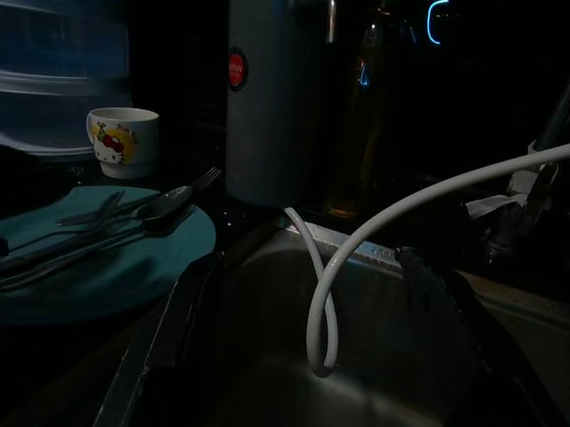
**Find the depth of the spot at 205,271. In millimeters, please.**
87 millimeters

**Find the depth of the spot at 145,366. In millimeters, please.**
64 millimeters

**Find the depth of the spot at 204,183. In millimeters, please.**
419 millimeters

**Find the depth of the spot at 117,105. In millimeters, please.**
539 millimeters

**Find the depth of the spot at 425,326. In millimeters, please.**
89 millimeters

**Find the depth of the spot at 148,366. In millimeters, please.**
64 millimeters

**What is the depth value of the spot at 10,111? In millimeters, please.**
477 millimeters

**How distant is the spot at 204,183 from the spot at 425,326? In millimeters, please.**
359 millimeters

